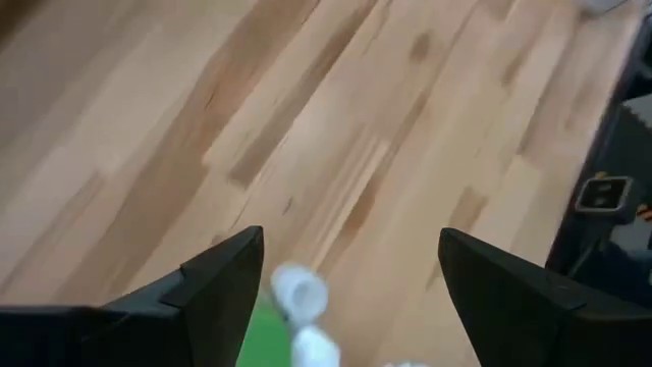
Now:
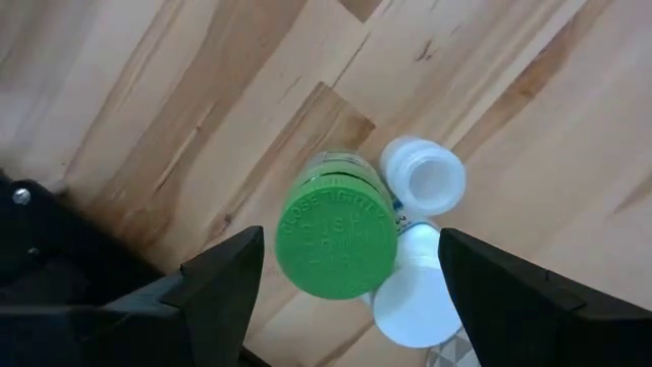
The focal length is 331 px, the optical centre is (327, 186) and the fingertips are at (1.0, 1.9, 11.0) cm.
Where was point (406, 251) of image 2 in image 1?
[298, 350]
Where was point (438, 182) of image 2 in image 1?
[312, 297]
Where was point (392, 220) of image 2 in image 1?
[286, 330]
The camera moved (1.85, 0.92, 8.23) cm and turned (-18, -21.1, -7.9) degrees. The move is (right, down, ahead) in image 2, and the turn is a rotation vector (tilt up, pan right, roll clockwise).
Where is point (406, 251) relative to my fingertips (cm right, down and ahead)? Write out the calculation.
Match in image 1: (298, 350)
Lens distortion: small, but the shift is too small to rely on once the turn is undone
Estimated depth ≈ 15.8 cm
Right of the camera = (x - centre x) * depth / focal length = (406 - 327) * 15.8 / 331 = 3.8 cm
Down from the camera = (y - centre y) * depth / focal length = (251 - 186) * 15.8 / 331 = 3.1 cm
Offset = (right, down, depth) - fingertips = (3.8, 3.1, 15.8) - (1.0, 1.9, 11.0) = (2.8, 1.2, 4.8) cm
Between the fingers? no
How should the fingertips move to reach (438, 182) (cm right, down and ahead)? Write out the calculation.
Match in image 1: (312, 297)
Lens distortion: small
With the camera's turn undone = (312, 297) rotated by (18, 21.1, 7.9) degrees = (428, 196)
Disparity in y = 196 - 182 = 14 px
Pixels from centre = 196 - 186 = 10 px
Depth = (focal length * move down - pixels from centre * move ahead) / disparity = (331 * 0.92 - 10 * 8.23) / 14 = (304.52 - 82.3) / 14 = 222.22 / 14 = 15.9 cm
Right of the camera = (x - centre x) * depth / focal length = (438 - 327) * 15.9 / 331 = 5.3 cm
Down from the camera = (y - centre y) * depth / focal length = (182 - 186) * 15.9 / 331 = -0.2 cm
Offset = (right, down, depth) - fingertips = (5.3, -0.2, 15.9) - (1.0, 1.9, 11.0) = (4.3, -2.1, 4.9) cm
Between the fingers? no
